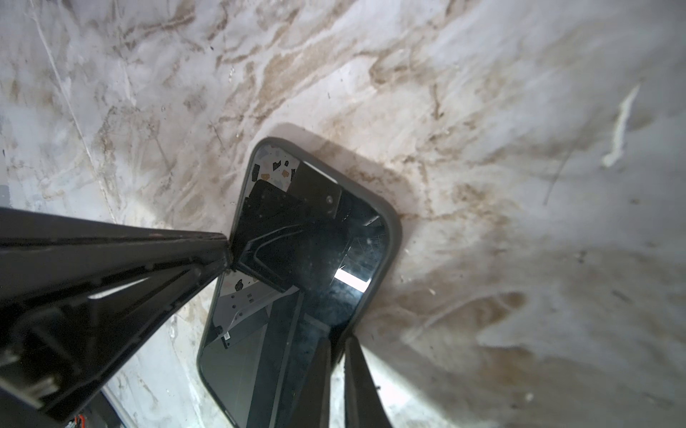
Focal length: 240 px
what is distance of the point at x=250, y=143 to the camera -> 0.12 m
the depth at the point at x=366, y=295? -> 0.09 m
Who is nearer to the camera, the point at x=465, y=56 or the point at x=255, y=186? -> the point at x=465, y=56
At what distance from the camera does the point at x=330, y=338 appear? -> 0.10 m
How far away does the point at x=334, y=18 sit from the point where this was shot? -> 0.09 m
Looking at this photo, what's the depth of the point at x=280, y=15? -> 0.10 m
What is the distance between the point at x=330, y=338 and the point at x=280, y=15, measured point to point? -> 0.13 m
